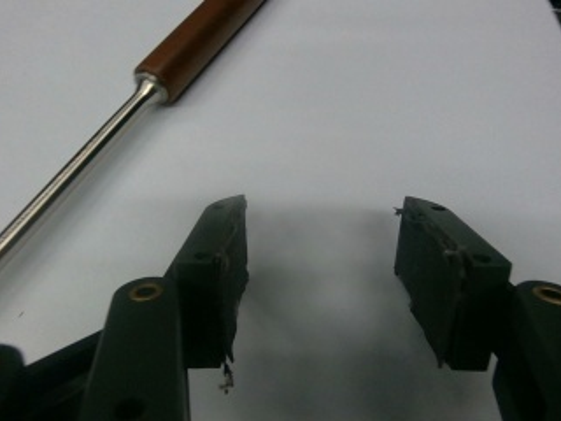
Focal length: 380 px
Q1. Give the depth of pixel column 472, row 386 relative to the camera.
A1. Around 9.7 centimetres.

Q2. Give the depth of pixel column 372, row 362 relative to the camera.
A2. Around 10.1 centimetres.

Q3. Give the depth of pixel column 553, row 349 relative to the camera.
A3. Around 5.1 centimetres.

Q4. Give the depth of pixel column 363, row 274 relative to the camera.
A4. Around 11.4 centimetres.

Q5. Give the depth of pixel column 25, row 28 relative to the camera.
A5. Around 18.4 centimetres.

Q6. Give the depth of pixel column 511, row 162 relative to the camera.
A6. Around 13.3 centimetres.

